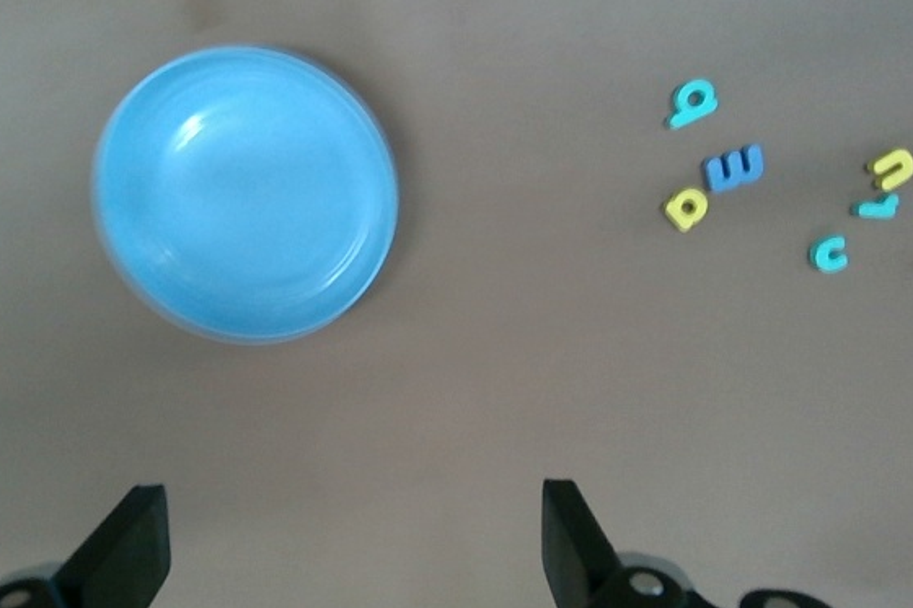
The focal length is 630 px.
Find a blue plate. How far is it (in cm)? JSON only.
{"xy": [246, 181], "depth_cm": 43.2}
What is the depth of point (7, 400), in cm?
49.3
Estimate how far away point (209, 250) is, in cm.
44.8
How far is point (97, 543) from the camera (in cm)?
12.1
